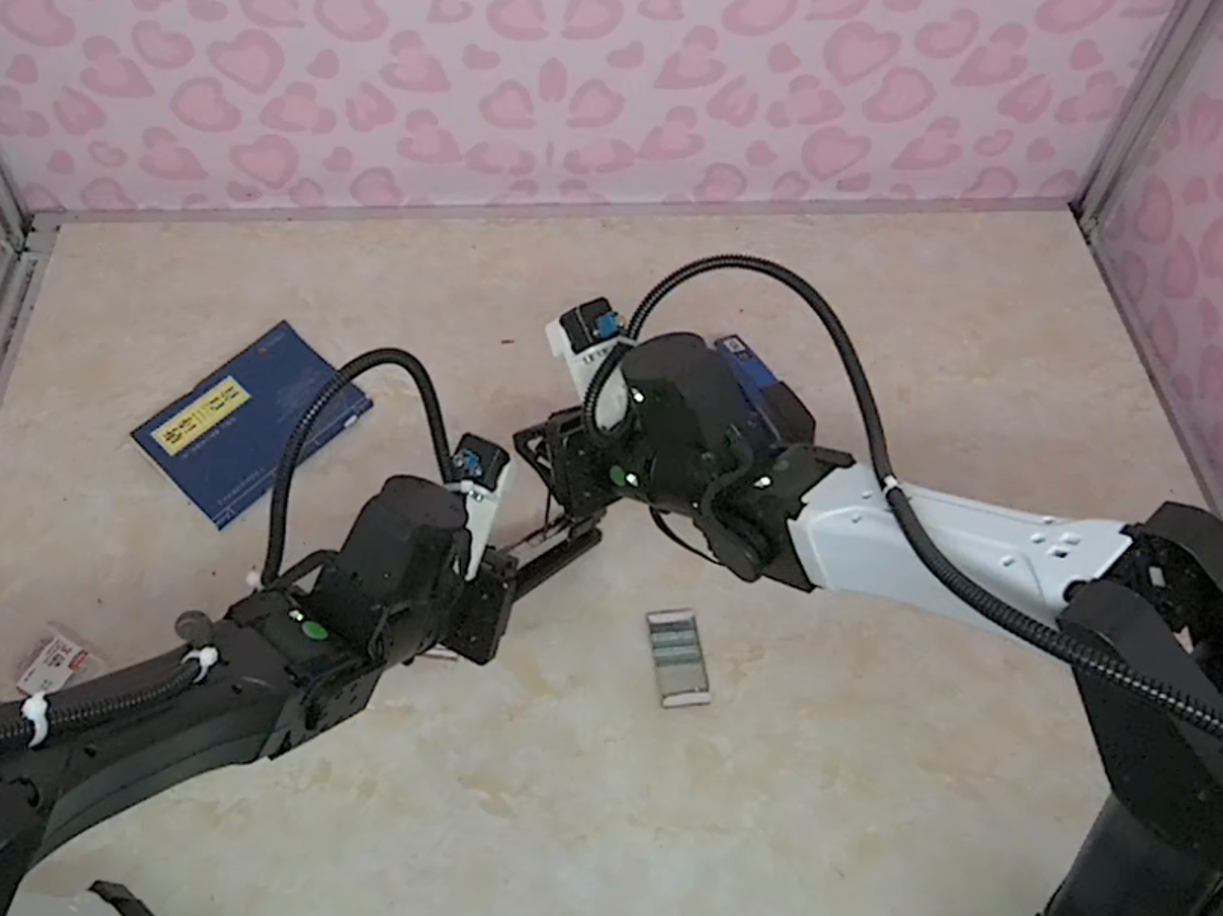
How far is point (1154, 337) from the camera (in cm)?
118.5
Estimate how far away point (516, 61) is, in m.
1.11
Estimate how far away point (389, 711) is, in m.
0.89
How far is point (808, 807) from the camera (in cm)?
84.7
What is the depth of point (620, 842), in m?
0.82
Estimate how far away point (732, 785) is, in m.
0.85
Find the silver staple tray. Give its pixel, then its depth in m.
(676, 647), 0.915 m
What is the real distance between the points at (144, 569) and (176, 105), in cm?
46.9
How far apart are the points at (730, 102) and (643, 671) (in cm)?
57.7
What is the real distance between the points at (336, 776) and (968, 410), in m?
0.66
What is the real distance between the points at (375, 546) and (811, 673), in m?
0.43
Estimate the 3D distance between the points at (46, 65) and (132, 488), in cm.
42.8
